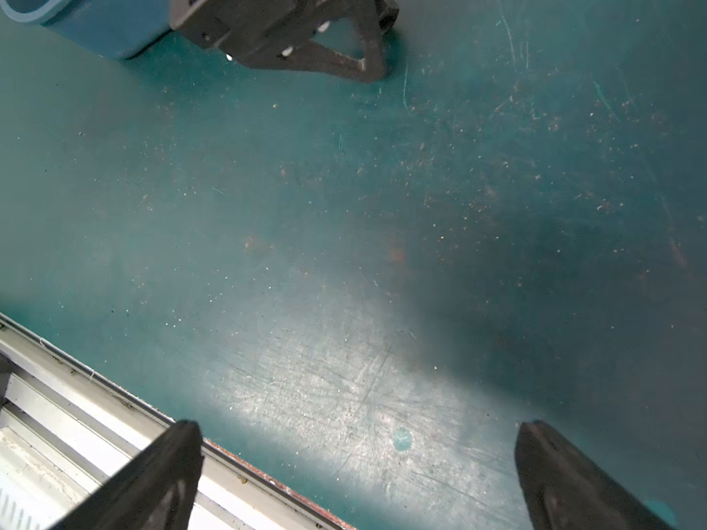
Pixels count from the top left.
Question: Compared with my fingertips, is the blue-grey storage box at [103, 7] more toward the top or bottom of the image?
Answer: top

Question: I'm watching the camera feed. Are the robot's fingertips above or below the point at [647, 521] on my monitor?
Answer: above

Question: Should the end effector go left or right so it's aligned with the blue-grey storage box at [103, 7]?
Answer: left

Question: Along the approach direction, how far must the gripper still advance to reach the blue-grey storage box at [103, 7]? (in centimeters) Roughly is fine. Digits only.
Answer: 22

